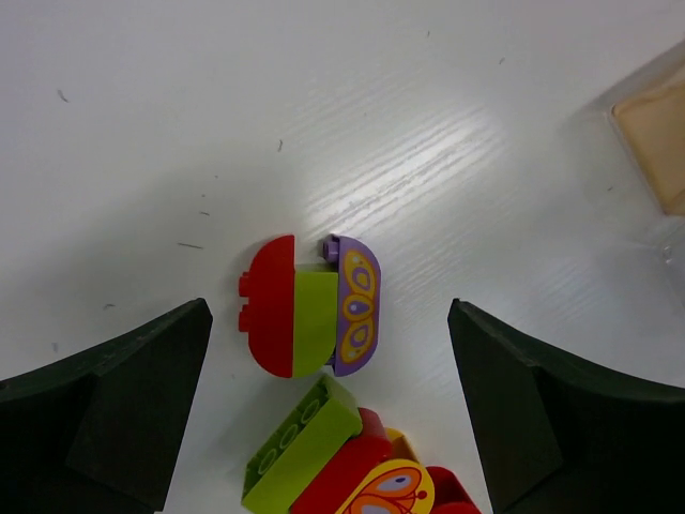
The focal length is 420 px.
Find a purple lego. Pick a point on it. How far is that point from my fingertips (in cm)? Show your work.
Where the fingertips would meet: pixel (327, 309), depth ≈ 14.9 cm
Purple lego: pixel (355, 261), depth ≈ 18.5 cm
Forward = object depth - fingertip depth = 18.5 - 14.9 = 3.6 cm
Right of the fingertips ≈ 1.1 cm
Down from the fingertips ≈ -1.7 cm
Straight-line distance = √(forward² + right² + down²) = √(3.6² + 1.1² + (-1.7)²) = 4.1 cm
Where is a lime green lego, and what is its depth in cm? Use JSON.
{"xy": [324, 420], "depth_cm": 19.0}
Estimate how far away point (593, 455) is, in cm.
6.4
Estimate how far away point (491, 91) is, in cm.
21.8
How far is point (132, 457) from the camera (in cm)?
9.7
